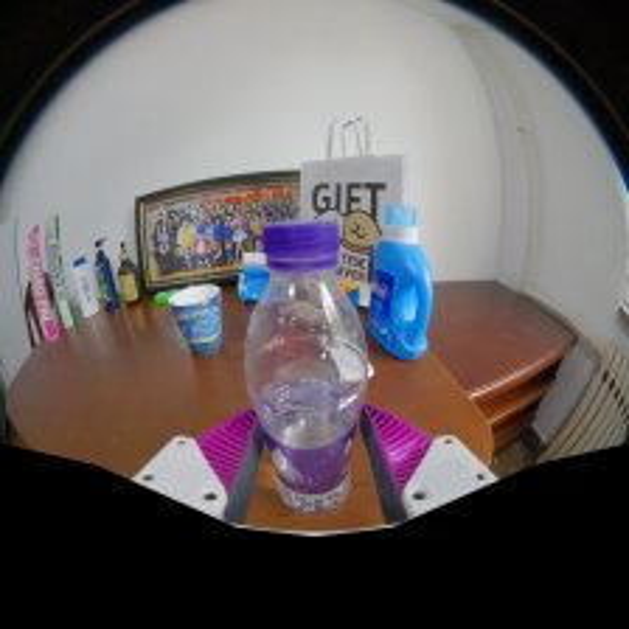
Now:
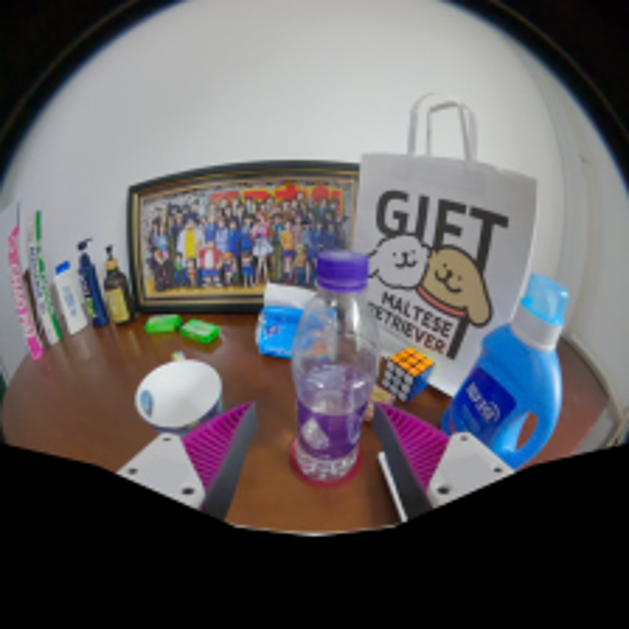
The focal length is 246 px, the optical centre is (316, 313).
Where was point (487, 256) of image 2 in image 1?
[376, 210]
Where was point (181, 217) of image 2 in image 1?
[178, 219]
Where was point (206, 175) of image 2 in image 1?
[195, 187]
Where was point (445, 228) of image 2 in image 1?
[351, 200]
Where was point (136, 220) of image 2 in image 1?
[142, 223]
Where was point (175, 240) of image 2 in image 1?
[174, 235]
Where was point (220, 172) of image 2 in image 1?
[206, 184]
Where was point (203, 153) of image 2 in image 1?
[192, 170]
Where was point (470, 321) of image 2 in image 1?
[373, 252]
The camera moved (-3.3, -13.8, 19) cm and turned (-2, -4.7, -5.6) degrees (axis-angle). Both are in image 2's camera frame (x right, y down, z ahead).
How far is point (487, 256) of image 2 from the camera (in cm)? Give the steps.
Same point in image 1: (376, 210)
Lens distortion: too large to triangulate
Depth by eye ≈ 24.5 cm
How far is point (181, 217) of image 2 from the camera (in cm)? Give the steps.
Same point in image 1: (178, 219)
Lens distortion: too large to triangulate
Depth by eye ≈ 48.3 cm
